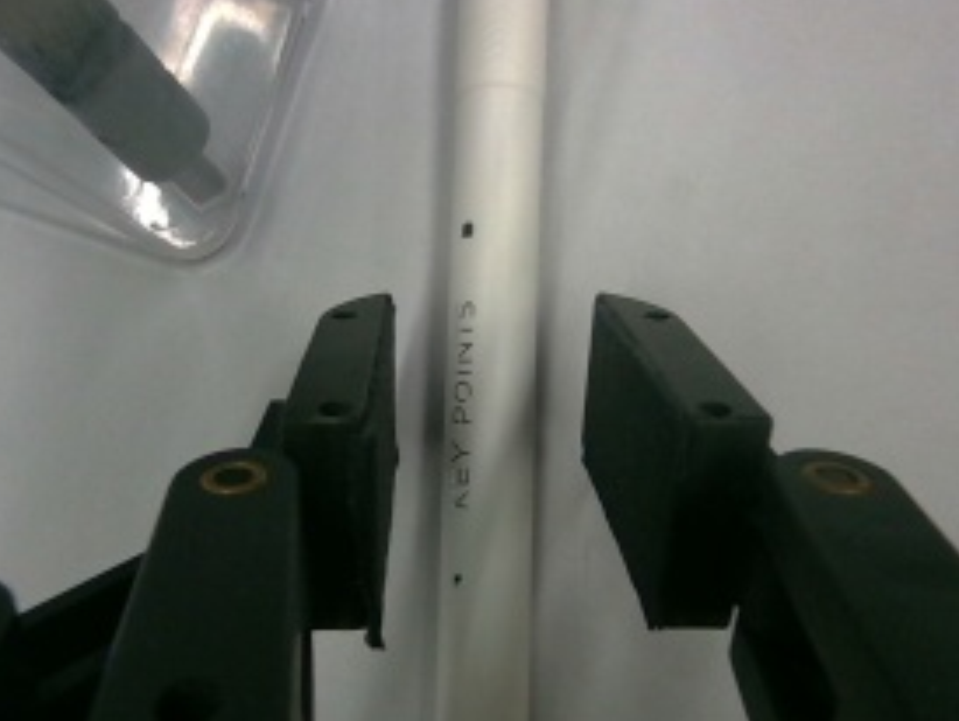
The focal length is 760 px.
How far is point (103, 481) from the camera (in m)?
0.117
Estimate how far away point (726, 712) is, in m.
0.117
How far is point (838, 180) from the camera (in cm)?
11.6
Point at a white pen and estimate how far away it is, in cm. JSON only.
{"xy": [491, 323], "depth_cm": 10.6}
